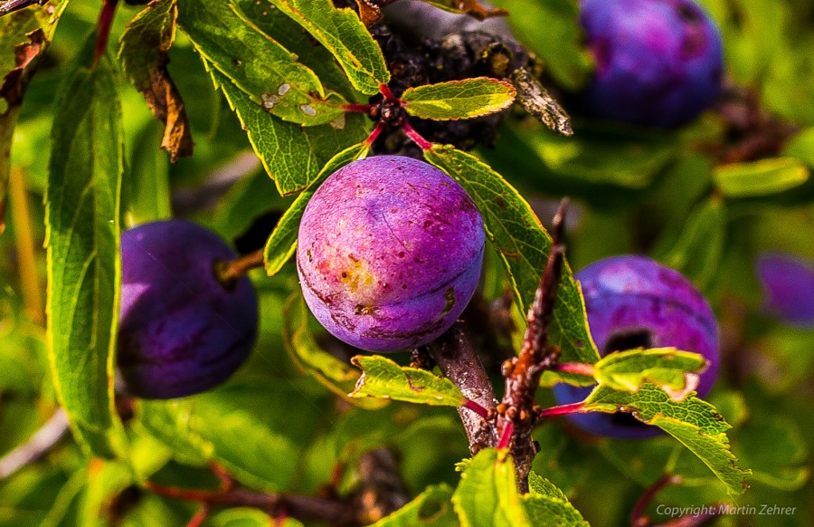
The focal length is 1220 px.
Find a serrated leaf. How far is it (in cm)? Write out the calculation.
Location: (85, 251)
Edge pixels: (89, 450), (92, 33)
Size in pixels = √((92 − 89)² + (450 − 33)²) = 417 px
True size ≈ 3.6 cm
Distance from the camera = focal length × true size ÷ size in pixels = 1220 × 3.6 ÷ 417 = 10.5 cm
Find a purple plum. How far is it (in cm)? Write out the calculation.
Location: (389, 252)
Edge pixels: (360, 346), (418, 161)
Size in pixels = √((418 − 360)² + (346 − 161)²) = 194 px
True size ≈ 1.4 cm
Distance from the camera = focal length × true size ÷ size in pixels = 1220 × 1.4 ÷ 194 = 8.8 cm
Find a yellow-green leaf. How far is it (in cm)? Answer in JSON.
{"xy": [459, 99], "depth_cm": 9.5}
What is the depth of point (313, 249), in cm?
9.0
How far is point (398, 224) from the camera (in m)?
0.089
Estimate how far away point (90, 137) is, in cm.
10.7
